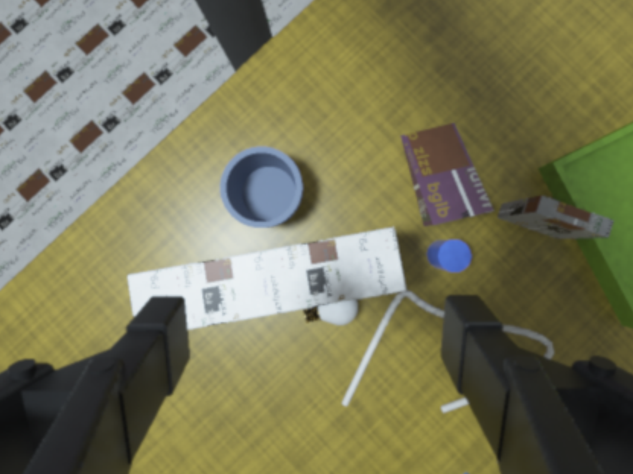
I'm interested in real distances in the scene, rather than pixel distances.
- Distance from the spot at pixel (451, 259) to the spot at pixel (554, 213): 8.5 cm
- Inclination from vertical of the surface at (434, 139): 68 deg
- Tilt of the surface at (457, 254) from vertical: 90 deg
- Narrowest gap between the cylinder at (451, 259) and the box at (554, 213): 4.9 cm
